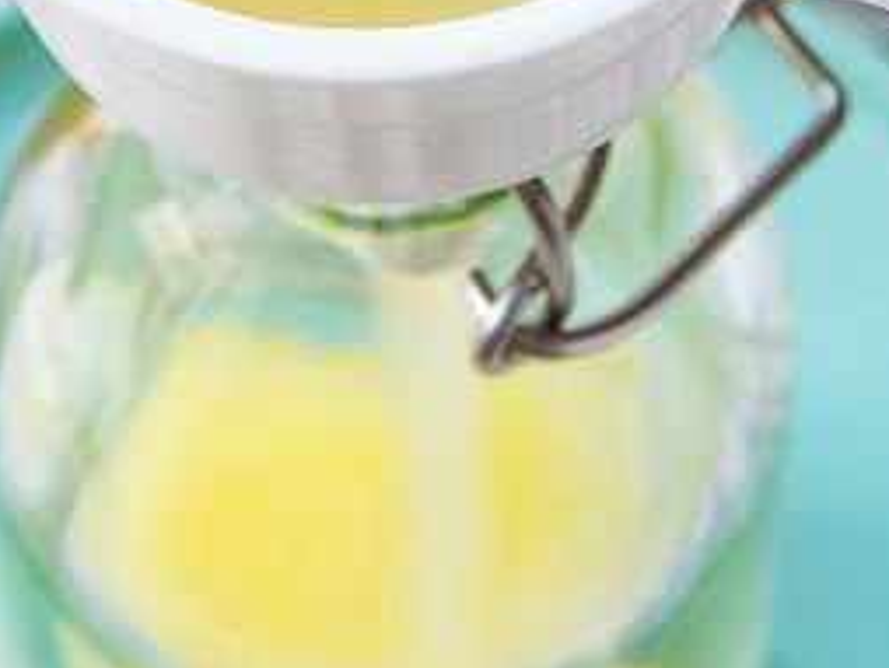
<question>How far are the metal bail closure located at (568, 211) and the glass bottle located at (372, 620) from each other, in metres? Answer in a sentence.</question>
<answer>Measured in 3D, the distance from the metal bail closure located at (568, 211) to the glass bottle located at (372, 620) is 0.051 metres.</answer>
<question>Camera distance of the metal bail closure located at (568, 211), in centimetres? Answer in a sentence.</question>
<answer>The camera is separated from the metal bail closure located at (568, 211) by 54.0 centimetres.</answer>
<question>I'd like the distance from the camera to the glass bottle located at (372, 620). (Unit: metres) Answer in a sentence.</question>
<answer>The glass bottle located at (372, 620) lies at roughly 0.563 metres from the camera.</answer>
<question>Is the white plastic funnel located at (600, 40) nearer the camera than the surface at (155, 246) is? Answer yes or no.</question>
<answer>yes</answer>
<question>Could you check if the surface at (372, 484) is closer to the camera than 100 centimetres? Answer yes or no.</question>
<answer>yes</answer>
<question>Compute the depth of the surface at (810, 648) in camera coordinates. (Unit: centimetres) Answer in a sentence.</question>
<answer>In this image, the depth of the surface at (810, 648) is roughly 61.5 centimetres.</answer>
